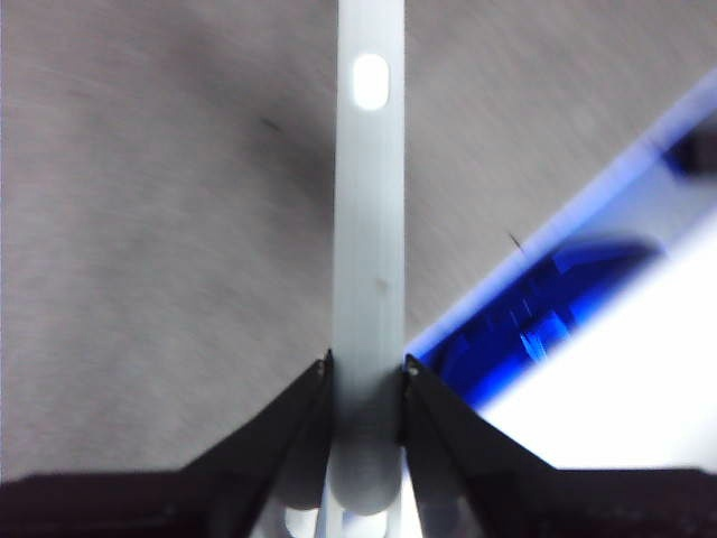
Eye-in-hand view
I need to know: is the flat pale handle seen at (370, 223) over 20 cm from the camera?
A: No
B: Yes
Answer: A
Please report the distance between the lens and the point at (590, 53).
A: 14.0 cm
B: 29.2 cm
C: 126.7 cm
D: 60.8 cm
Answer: B
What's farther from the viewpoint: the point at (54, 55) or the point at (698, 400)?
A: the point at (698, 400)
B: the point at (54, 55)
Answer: B
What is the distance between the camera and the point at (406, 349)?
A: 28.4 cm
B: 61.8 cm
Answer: A
